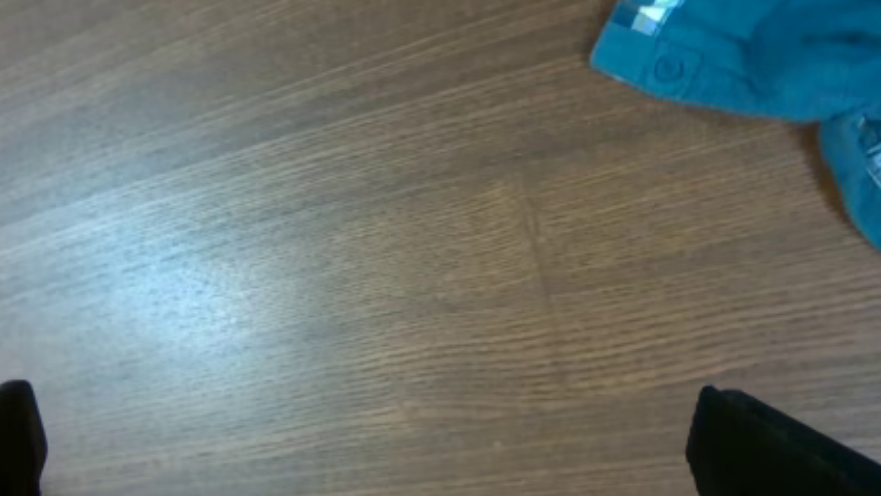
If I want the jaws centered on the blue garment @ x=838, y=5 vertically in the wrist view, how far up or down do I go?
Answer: up 2.5 cm
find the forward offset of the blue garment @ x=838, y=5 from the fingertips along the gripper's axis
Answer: 17.5 cm
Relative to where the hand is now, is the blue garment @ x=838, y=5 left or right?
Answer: right
